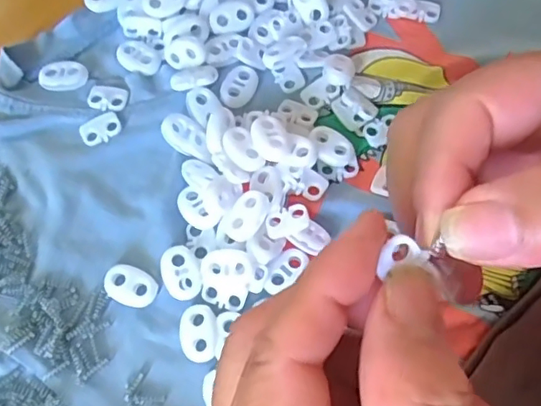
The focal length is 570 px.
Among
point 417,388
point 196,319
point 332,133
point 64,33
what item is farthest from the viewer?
point 64,33

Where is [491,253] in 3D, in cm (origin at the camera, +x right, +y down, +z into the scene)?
(5.2, 1.2, 13.4)

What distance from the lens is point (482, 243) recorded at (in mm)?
134

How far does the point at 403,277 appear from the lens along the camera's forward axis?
13.3 cm

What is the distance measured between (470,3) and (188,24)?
14.5cm

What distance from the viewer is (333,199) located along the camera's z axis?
0.815 feet

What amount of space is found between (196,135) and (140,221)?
45 mm

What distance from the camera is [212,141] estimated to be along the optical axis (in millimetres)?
252

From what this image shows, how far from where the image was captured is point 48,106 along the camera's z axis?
0.870ft

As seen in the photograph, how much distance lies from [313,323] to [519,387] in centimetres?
10.6

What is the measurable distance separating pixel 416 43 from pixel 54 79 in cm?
17.7

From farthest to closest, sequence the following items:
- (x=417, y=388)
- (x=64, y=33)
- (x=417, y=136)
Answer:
1. (x=64, y=33)
2. (x=417, y=136)
3. (x=417, y=388)

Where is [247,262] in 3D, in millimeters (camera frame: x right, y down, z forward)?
(-9, 24, 230)

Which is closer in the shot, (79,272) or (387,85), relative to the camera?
(79,272)

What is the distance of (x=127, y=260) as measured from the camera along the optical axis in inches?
9.57

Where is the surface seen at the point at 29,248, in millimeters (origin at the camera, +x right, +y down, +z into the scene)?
(-102, 19, 242)

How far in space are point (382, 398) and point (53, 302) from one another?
0.523 feet

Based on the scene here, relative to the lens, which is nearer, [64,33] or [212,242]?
[212,242]

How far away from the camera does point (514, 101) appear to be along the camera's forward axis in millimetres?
142

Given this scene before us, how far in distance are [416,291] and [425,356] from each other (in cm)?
1.6

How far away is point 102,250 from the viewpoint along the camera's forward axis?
0.243 m

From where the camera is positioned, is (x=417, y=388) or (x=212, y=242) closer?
(x=417, y=388)

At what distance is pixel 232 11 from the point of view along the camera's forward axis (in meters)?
0.278
